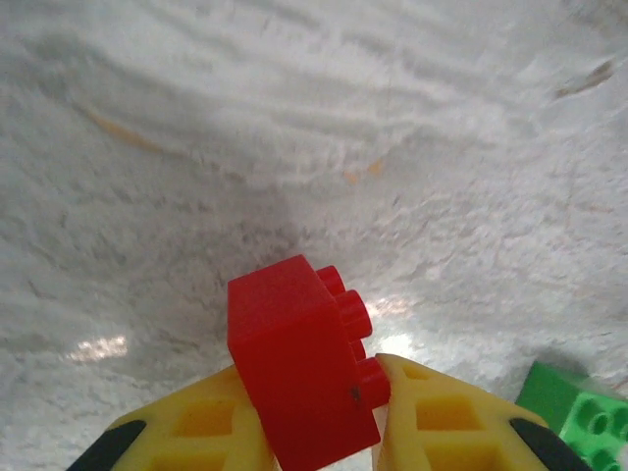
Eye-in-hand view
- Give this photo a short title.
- Gripper with toy bricks
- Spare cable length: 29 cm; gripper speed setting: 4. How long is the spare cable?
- The spare cable is 29 cm long.
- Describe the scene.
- A yellow gripper with dark tips reaches in from the bottom of the view, with a red studded toy brick at its jaws. A green studded brick sits at the lower right. The surface beneath is grey and streaky, like marble, with a few shiny reflections.
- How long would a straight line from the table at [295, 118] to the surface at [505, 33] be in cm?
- 7 centimeters.
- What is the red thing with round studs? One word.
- Brick
